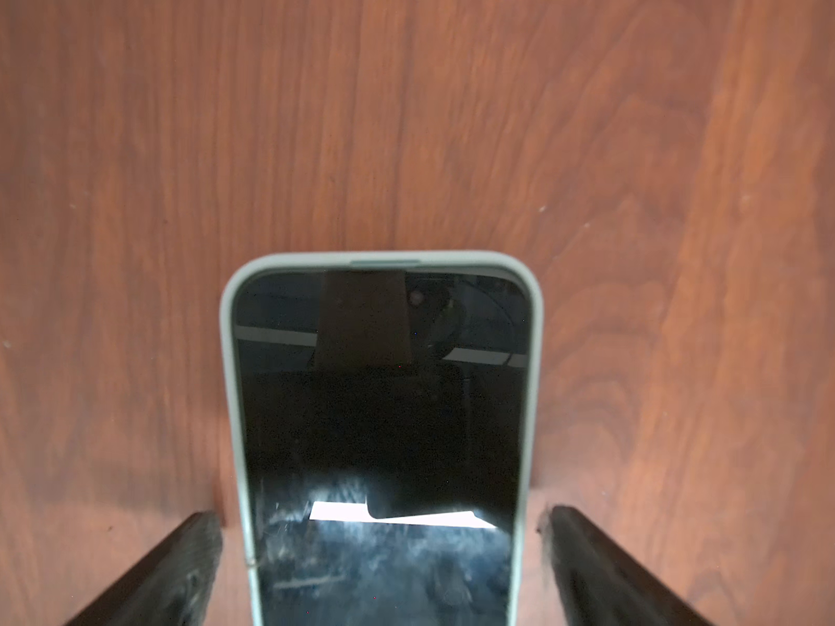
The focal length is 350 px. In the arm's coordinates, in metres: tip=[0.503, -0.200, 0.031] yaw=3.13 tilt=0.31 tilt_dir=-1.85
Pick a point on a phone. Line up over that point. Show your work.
Phone: pixel (381, 406)
Where the gripper would land: (386, 509)
Error right in the picture: about -0.001 m
Error up in the picture: about 0.029 m
Picture right, in the arm's axes = (cos(yaw), sin(yaw)) = (cos(3.13), sin(3.13)) = (-1.000, 0.012)
Picture up, in the arm's axes = (-sin(yaw), cos(yaw)) = (-0.012, -1.000)
Move = error right * picture right + error up * picture up = -0.001 * (-1.000, 0.012) + 0.029 * (-0.012, -1.000) = (0.001, -0.029) m
Target = tip + move = (0.503, -0.200) + (0.001, -0.029) = (0.504, -0.229) m
Distance to move = sqrt(0.001^2 + (-0.029)^2) = 0.029 m
Lined up to begin with (within 0.02 m)? 0.029 >= 0.02, so no
